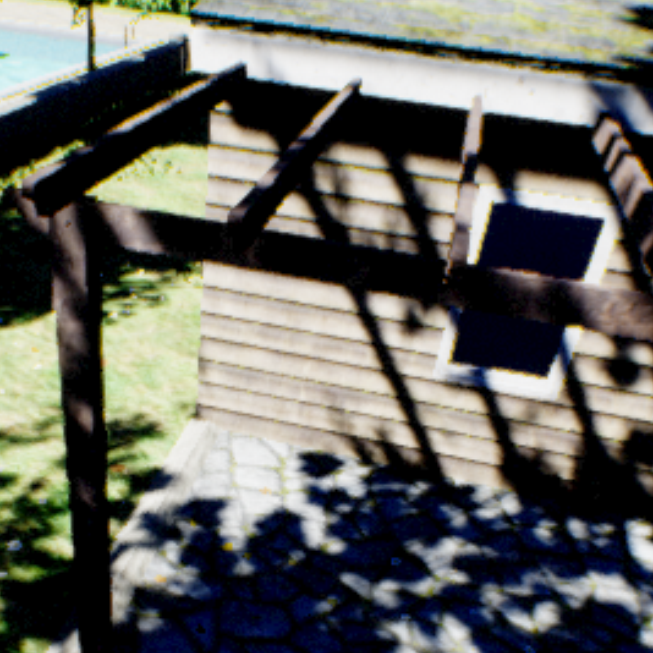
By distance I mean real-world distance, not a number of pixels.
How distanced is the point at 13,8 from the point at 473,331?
2825 cm

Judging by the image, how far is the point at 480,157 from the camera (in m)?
6.20

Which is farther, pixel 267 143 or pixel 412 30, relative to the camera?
pixel 267 143

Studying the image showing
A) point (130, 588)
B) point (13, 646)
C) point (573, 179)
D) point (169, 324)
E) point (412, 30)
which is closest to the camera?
point (13, 646)

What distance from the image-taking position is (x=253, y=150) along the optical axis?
21.1 ft

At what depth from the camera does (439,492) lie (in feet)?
23.0

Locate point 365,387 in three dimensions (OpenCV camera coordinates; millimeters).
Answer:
(325, 597, 7054)

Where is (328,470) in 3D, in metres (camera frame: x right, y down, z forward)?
(0.01, 1.36, 7.10)

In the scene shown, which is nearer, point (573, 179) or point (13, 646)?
point (13, 646)

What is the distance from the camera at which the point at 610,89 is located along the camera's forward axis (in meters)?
5.58

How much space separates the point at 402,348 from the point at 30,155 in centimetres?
1048

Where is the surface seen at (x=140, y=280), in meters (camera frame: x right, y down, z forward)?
(-2.48, -0.53, 10.49)

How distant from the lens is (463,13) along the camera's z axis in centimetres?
614

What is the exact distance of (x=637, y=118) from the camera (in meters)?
5.62

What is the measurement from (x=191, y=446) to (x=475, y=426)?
8.34 ft

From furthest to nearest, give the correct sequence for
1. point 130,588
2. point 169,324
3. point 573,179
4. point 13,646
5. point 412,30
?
point 169,324
point 573,179
point 412,30
point 130,588
point 13,646

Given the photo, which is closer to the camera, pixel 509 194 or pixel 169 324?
pixel 509 194

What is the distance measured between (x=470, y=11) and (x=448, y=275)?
3.81 meters

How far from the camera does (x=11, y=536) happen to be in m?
5.68

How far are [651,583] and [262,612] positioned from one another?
3.21 metres

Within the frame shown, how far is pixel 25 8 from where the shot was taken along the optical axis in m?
32.3

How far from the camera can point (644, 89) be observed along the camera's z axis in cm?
555

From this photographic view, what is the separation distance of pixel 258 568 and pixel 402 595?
3.67ft
